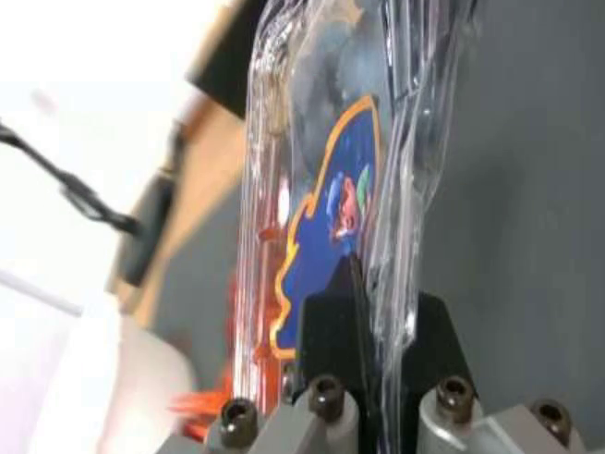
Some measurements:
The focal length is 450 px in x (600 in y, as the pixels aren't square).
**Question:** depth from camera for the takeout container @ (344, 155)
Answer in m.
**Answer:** roughly 0.143 m

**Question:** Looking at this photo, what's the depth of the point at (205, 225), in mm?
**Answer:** roughly 574 mm

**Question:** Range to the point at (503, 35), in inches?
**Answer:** roughly 10.2 in

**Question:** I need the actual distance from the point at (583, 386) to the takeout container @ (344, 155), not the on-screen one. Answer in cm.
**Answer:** roughly 11.4 cm

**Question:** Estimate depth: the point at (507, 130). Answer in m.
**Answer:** roughly 0.232 m

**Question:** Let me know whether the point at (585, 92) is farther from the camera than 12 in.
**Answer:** no

